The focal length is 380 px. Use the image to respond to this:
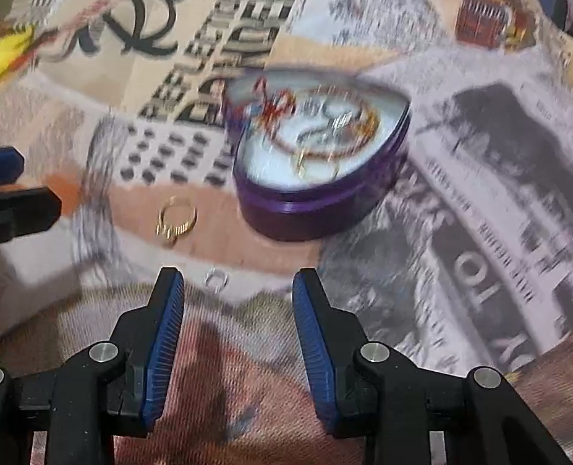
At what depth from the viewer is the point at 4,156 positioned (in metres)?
0.136

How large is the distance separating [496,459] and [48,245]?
18.3 cm

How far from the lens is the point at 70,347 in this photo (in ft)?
0.446

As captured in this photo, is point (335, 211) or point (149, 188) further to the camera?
point (149, 188)

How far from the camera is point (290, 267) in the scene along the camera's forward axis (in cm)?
17.0

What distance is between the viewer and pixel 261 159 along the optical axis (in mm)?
172

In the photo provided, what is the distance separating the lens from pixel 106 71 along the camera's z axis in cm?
24.9

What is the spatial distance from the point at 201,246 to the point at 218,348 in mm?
51

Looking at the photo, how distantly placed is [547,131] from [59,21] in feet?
1.911

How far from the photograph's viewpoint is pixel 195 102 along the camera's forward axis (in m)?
0.239

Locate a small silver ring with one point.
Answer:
[215, 278]

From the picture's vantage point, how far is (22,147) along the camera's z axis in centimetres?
17.9

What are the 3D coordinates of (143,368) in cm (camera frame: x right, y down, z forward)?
(-3.0, 3.1, 7.6)

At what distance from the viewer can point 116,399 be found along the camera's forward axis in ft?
0.226

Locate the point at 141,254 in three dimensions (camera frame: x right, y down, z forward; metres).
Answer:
(-0.068, 0.012, 0.172)

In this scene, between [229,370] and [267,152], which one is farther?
[267,152]

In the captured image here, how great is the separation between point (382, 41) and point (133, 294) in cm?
26.4

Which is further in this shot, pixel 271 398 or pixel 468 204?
pixel 468 204
